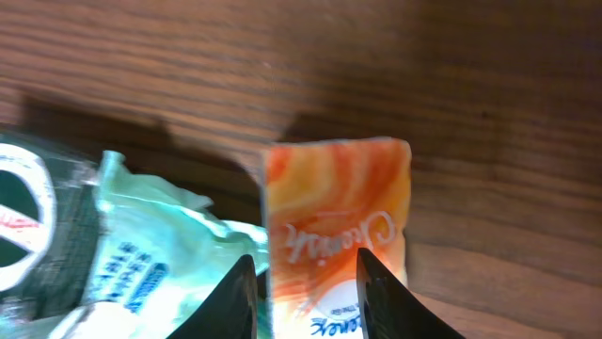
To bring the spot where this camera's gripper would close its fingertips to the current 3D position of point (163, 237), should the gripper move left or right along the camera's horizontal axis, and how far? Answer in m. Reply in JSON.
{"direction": "left", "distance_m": 0.047}

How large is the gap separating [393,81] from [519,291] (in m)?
0.105

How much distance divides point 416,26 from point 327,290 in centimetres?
11.0

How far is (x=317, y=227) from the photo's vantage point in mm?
102

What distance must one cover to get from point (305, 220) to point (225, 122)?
0.061 meters

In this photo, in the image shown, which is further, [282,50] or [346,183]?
[282,50]

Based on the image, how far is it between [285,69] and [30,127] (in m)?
0.123

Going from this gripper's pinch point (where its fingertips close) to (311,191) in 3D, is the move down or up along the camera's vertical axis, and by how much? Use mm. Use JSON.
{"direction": "up", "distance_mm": 27}

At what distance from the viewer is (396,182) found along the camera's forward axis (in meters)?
0.107

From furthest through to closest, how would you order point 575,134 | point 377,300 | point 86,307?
point 575,134 → point 86,307 → point 377,300

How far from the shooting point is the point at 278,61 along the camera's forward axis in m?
0.131

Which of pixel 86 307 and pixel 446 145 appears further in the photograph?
pixel 446 145

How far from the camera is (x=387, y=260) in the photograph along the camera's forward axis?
0.109 m

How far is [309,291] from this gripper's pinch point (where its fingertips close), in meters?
0.011

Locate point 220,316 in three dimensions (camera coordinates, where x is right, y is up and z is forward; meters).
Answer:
(-0.015, -0.029, 0.060)

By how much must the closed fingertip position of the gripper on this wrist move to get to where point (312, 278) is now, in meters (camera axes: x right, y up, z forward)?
(0.005, -0.002, 0.008)

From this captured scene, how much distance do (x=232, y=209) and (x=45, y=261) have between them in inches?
2.73

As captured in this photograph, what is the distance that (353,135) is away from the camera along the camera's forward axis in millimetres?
131

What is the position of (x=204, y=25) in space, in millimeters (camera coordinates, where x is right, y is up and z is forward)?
(-41, 62, 132)

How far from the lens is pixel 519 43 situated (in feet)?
0.403

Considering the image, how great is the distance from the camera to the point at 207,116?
0.443 feet

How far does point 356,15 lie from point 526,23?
6.8 cm

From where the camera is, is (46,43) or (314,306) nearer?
(314,306)

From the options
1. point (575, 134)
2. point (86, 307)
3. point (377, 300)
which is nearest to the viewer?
point (377, 300)

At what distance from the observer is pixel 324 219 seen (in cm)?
10.3

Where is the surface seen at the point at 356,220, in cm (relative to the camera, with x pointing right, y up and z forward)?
(2.0, -1.8, 10.5)

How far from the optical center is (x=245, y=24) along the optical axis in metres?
0.131
